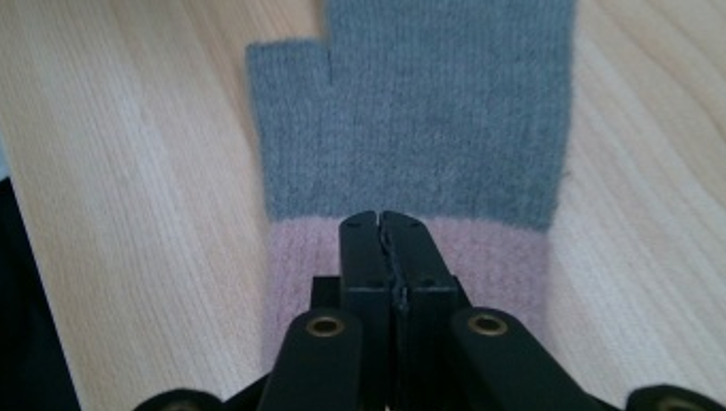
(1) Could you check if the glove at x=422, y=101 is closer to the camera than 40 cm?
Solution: yes
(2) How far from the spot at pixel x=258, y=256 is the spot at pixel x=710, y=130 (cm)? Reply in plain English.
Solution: That's roughly 15.7 cm.
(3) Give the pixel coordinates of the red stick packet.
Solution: There isn't a red stick packet in this view.
